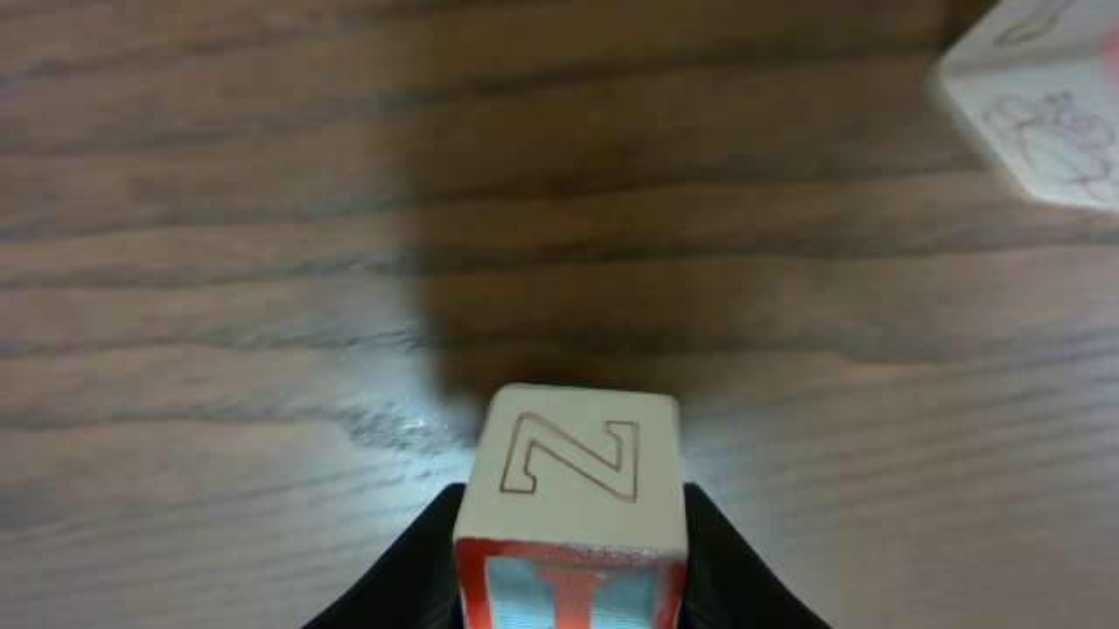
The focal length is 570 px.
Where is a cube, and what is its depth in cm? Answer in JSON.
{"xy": [569, 526], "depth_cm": 7.2}
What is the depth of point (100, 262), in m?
0.097
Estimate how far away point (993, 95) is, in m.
0.080
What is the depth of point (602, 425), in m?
0.089
